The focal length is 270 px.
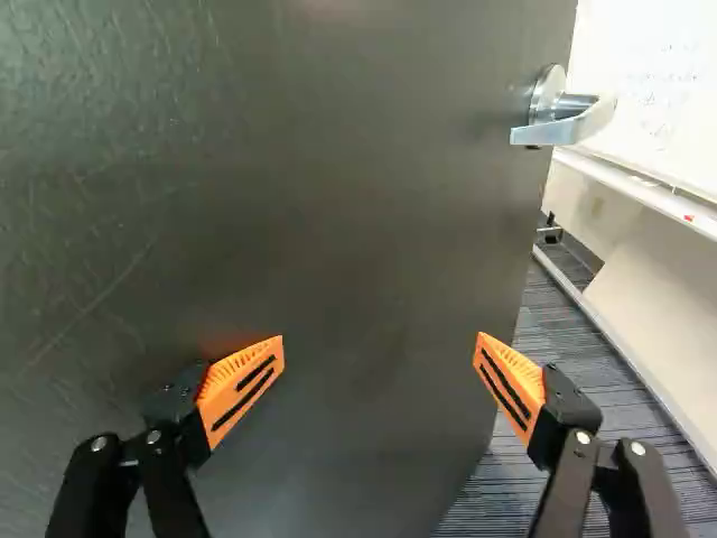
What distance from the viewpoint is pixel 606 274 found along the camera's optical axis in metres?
1.206

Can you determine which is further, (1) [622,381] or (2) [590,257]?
(2) [590,257]

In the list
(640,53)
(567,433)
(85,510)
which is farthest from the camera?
(640,53)

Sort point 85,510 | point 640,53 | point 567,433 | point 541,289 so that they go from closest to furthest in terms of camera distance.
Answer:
point 85,510 < point 567,433 < point 640,53 < point 541,289

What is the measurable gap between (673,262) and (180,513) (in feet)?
4.514

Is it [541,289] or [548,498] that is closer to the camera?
[548,498]

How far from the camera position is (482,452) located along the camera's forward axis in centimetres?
84.7

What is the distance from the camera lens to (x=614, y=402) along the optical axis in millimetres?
949

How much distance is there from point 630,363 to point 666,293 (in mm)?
283

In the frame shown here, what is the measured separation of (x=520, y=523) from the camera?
0.738 metres

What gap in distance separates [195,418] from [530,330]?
143.6 centimetres

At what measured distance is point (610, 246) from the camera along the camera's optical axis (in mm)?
1337

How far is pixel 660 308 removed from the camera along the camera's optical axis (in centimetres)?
93.9

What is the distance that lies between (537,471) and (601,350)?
0.624 meters

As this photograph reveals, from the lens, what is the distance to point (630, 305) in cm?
106.8

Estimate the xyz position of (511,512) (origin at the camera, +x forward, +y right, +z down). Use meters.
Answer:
(0.761, 0.414, 0.671)

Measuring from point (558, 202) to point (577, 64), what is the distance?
91.5cm

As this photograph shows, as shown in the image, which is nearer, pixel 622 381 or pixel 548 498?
pixel 548 498

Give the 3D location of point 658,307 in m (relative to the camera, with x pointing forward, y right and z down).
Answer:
(0.947, 1.050, 0.093)

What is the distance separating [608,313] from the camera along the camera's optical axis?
1.172 m

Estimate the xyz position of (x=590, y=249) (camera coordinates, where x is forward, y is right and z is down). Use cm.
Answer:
(149.2, 125.0, -18.4)

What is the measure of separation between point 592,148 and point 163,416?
1436 mm

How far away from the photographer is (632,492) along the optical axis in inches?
3.39
